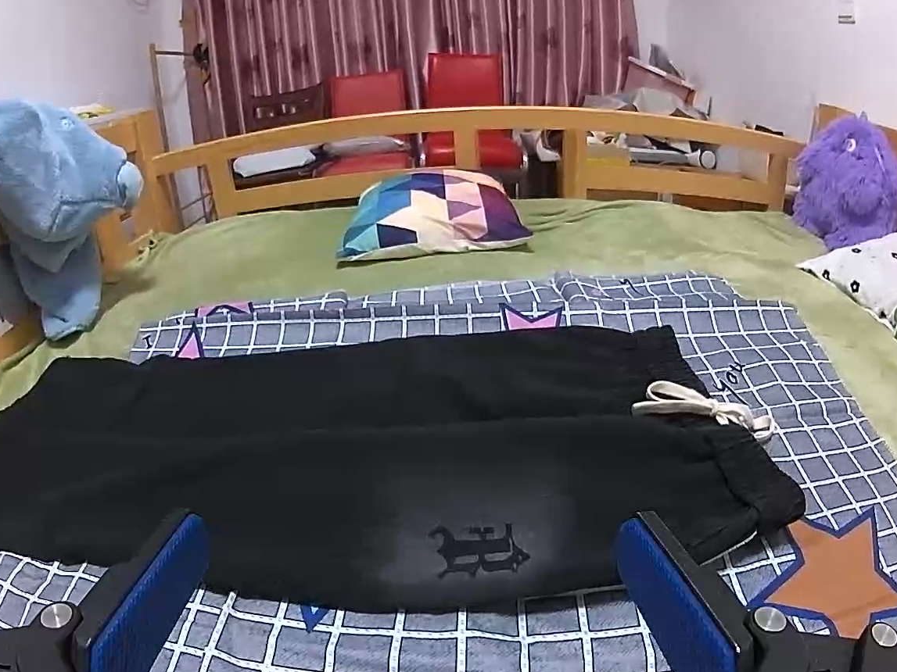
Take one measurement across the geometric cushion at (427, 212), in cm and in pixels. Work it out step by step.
Physical size ≈ 32.7 cm
Endpoints: (350, 219), (513, 205)
Apparent size = √((513 − 350)² + (219 − 205)²) = 164 px
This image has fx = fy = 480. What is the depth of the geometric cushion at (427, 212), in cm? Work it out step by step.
Depth = focal length × physical size ÷ apparent size = 480 × 32.7 ÷ 164 = 95.7 cm
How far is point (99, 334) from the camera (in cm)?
75.7
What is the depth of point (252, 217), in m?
1.179
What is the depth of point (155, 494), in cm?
38.8
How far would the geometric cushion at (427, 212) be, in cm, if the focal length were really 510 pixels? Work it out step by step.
Depth = focal length × physical size ÷ apparent size = 510 × 32.7 ÷ 164 = 101.7 cm
